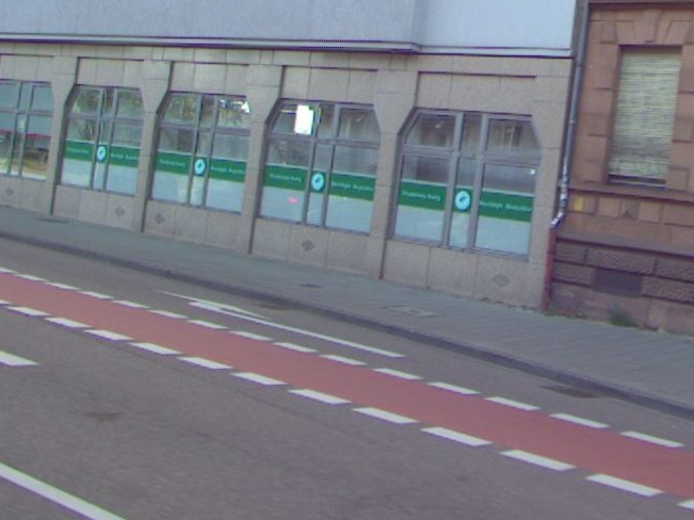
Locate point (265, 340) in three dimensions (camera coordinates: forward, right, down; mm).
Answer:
(11872, -865, 841)

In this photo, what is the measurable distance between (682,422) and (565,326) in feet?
17.4

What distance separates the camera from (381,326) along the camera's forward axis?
14037 mm

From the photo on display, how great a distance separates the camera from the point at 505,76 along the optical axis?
17165 millimetres

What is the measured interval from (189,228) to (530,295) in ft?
27.9

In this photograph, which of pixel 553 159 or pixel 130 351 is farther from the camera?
pixel 553 159

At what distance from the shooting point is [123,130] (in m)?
24.9

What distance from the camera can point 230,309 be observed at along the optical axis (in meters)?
14.5

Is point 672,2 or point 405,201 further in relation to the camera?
point 405,201

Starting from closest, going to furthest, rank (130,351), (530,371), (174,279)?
(130,351)
(530,371)
(174,279)

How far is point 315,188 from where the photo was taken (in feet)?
65.9

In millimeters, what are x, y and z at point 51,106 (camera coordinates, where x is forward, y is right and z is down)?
(26114, -6978, -3582)

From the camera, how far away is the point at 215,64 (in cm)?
2203

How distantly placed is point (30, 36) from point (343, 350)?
16.9m

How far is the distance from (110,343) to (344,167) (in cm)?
1070

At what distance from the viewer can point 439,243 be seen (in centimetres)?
1814

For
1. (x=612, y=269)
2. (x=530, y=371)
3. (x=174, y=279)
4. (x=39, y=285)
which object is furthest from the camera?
(x=174, y=279)

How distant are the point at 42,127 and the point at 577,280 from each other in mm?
15251

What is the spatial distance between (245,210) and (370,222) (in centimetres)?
312

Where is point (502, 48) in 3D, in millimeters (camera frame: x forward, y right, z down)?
(17132, 2588, -3378)

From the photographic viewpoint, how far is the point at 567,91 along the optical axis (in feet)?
53.7

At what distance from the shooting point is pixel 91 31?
957 inches
